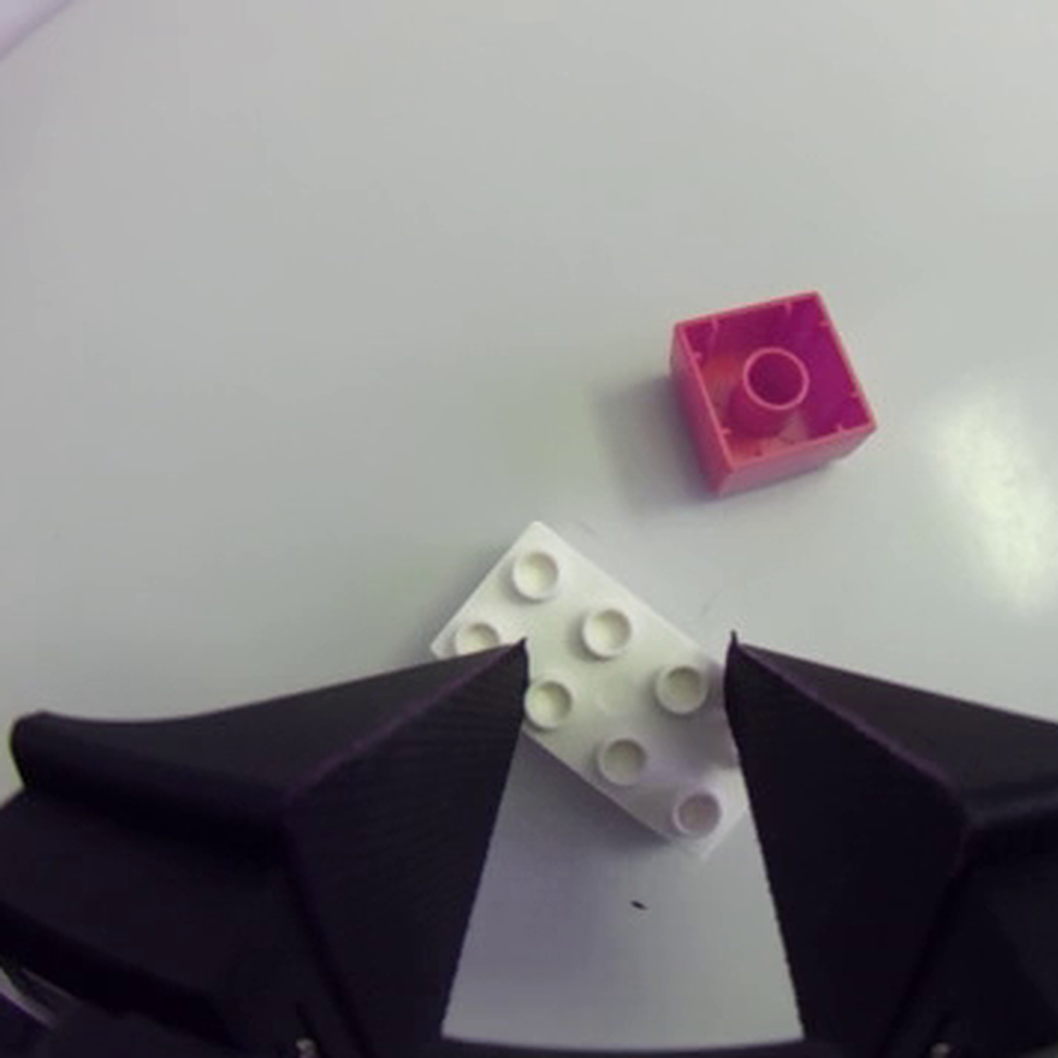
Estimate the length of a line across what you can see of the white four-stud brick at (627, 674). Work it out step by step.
True size ~ 3.2 cm
Edges: (562, 760), (669, 621)
Size in pixels = sqrt((669 - 562)**2 + (760 - 621)**2) = 175 px
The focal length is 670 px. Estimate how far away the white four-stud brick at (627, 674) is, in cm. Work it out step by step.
Distance from the camera = focal length * true size / size in pixels = 670 * 3.2 / 175 = 12.3 cm
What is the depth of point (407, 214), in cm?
15.6
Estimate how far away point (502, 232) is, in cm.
15.4
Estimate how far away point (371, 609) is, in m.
0.133
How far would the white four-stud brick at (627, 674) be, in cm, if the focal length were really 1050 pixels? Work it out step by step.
Distance from the camera = focal length * true size / size in pixels = 1050 * 3.2 / 175 = 19.2 cm
